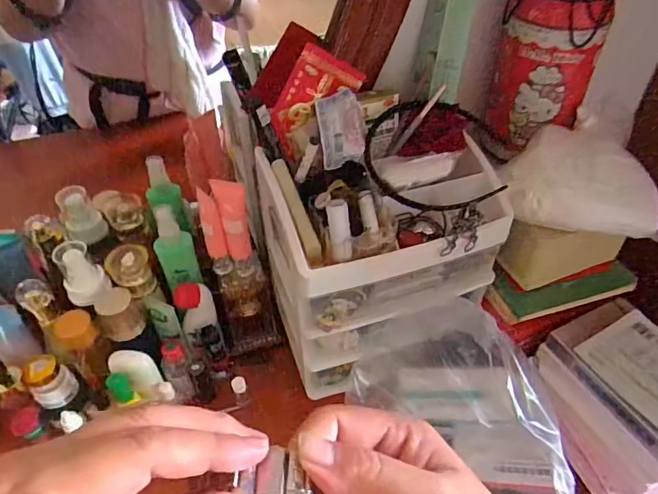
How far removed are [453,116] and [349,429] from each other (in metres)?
0.384

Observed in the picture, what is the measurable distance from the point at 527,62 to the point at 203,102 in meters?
0.637

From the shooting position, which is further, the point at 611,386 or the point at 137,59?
the point at 137,59

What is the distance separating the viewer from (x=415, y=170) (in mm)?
478

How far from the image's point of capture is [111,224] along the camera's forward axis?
619 mm

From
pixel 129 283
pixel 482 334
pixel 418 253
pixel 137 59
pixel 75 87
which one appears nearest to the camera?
pixel 482 334

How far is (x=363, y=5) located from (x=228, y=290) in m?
0.345

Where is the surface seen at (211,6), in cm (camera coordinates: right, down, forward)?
(-21.8, -44.8, 90.0)

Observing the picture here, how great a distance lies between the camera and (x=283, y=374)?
2.139ft

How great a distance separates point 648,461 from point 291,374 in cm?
42.2

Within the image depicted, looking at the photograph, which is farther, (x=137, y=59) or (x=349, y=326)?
(x=137, y=59)

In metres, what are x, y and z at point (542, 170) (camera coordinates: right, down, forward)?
(0.214, -0.076, 0.470)

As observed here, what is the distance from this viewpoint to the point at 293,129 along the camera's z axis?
49.6 centimetres

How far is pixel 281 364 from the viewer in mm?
653

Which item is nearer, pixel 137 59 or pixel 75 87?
pixel 137 59

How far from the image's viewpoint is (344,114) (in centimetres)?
48.6

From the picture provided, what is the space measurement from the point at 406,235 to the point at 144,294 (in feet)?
1.032

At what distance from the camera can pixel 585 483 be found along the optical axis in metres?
0.518

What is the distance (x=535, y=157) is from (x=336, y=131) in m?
0.211

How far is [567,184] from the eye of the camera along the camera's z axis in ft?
1.565

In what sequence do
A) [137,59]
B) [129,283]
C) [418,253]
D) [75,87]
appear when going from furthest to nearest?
[75,87]
[137,59]
[129,283]
[418,253]

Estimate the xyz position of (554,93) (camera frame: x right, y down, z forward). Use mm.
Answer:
(244, -166, 508)

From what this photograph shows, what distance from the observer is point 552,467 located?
44.8 cm
